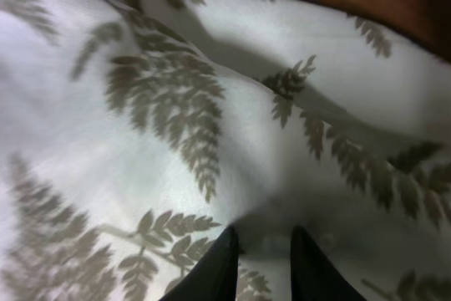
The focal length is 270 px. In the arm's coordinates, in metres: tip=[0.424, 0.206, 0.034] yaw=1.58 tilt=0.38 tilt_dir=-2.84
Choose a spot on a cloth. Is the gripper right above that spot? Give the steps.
Cloth: pixel (204, 115)
Going straight down, the gripper lands at: (263, 248)
Offset right in the picture: about -0.022 m
Offset up in the picture: about 0.046 m
Picture right, in the arm's axes = (cos(yaw), sin(yaw)) = (cos(1.58), sin(1.58)) = (-0.009, 1.000)
Picture up, in the arm's axes = (-sin(yaw), cos(yaw)) = (-1.000, -0.009)
Move = offset right * picture right + offset up * picture up = -0.022 * (-0.009, 1.000) + 0.046 * (-1.000, -0.009) = (-0.046, -0.022) m
Target = tip + move = (0.424, 0.206) + (-0.046, -0.022) = (0.378, 0.184) m
Length of the move = sqrt((-0.046)^2 + (-0.022)^2) = 0.051 m
Lined up (within 0.02 m)? 0.051 >= 0.02, so no
